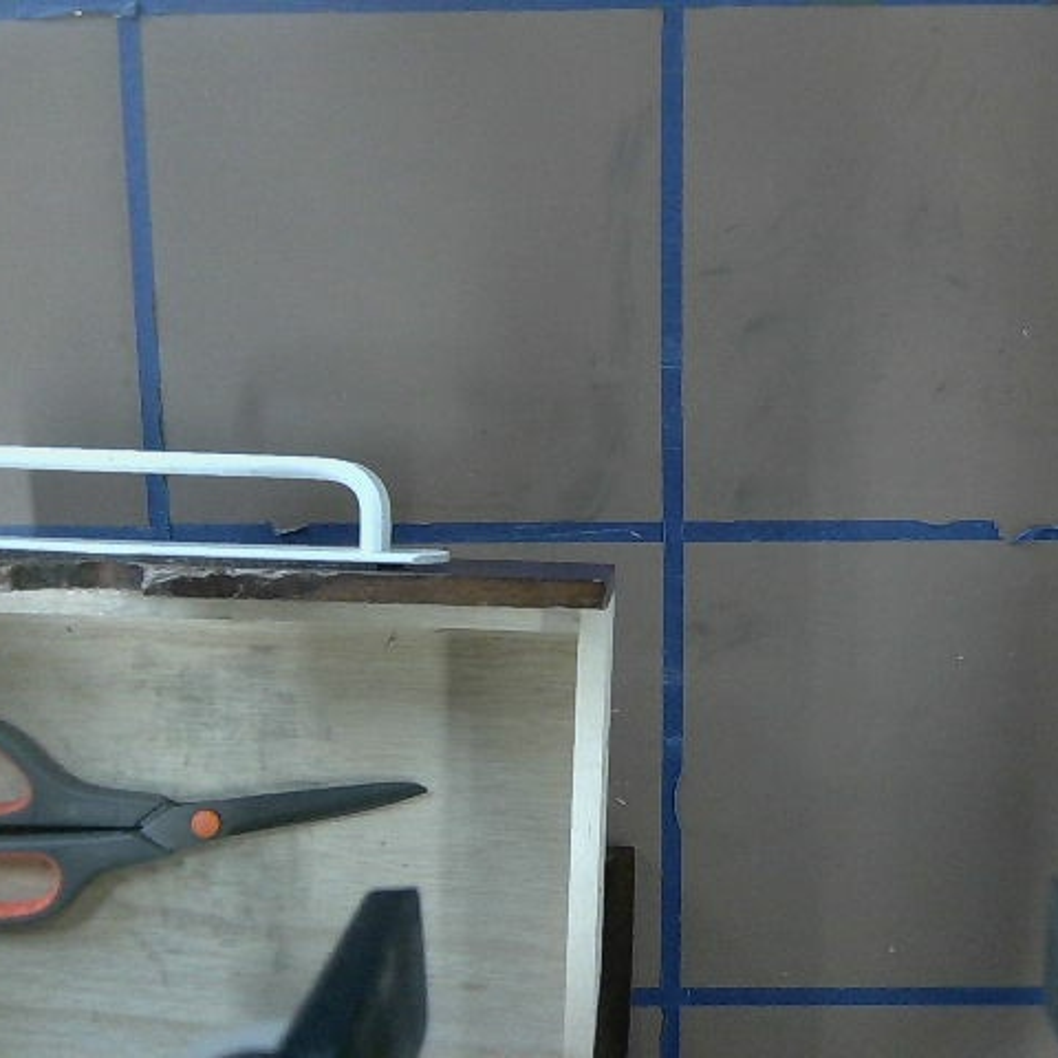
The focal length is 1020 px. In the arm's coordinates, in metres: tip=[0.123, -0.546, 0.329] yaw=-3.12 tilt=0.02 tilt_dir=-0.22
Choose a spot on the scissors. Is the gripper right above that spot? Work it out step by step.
Scissors: at (65, 827)
Spot straight below the gripper: (690, 590)
Error right in the image ~ -0.224 m
Error up in the image ~ -0.061 m
Image right, in the arm's axes = (cos(yaw), sin(yaw)) = (cos(-3.12), sin(-3.12)) = (-1.000, -0.022)
Image up, in the arm's axes = (-sin(yaw), cos(yaw)) = (0.022, -1.000)
Move = error right * image right + error up * image up = -0.224 * (-1.000, -0.022) + (-0.061) * (0.022, -1.000) = (0.223, 0.066) m
Goal = tip + move = (0.123, -0.546) + (0.223, 0.066) = (0.346, -0.480) m
Distance to move = sqrt(0.223**2 + 0.066**2) = 0.233 m
Lined up (within 0.02 m)? 0.233 >= 0.02, so no
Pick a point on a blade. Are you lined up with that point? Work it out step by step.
Blade: at (188, 825)
Spot straight below the gripper: (690, 590)
Error right in the image ~ -0.180 m
Error up in the image ~ -0.061 m
Image right, in the arm's axes = (cos(yaw), sin(yaw)) = (cos(-3.12), sin(-3.12)) = (-1.000, -0.022)
Image up, in the arm's axes = (-sin(yaw), cos(yaw)) = (0.022, -1.000)
Move = error right * image right + error up * image up = -0.180 * (-1.000, -0.022) + (-0.061) * (0.022, -1.000) = (0.179, 0.065) m
Goal = tip + move = (0.123, -0.546) + (0.179, 0.065) = (0.302, -0.481) m
Distance to move = sqrt(0.179**2 + 0.065**2) = 0.190 m
Lined up (within 0.02 m)? 0.190 >= 0.02, so no
